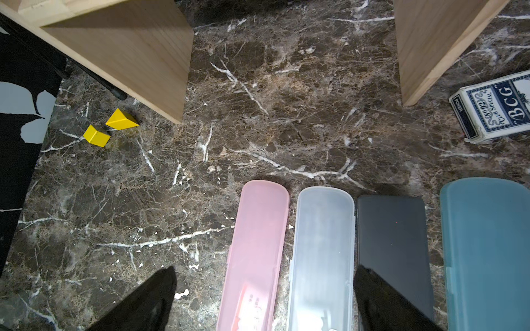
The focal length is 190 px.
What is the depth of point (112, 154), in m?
0.40
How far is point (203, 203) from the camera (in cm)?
31.7
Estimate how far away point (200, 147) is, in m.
0.34
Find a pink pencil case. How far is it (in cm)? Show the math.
Pixel: (256, 247)
Edge pixels: (228, 253), (280, 261)
Size in the image = √((280 - 228)² + (261 - 253)²) = 53 px
Actual size ≈ 7.6 cm
Distance = focal length · actual size / size in the image = 190 · 7.6 / 53 = 27.2 cm
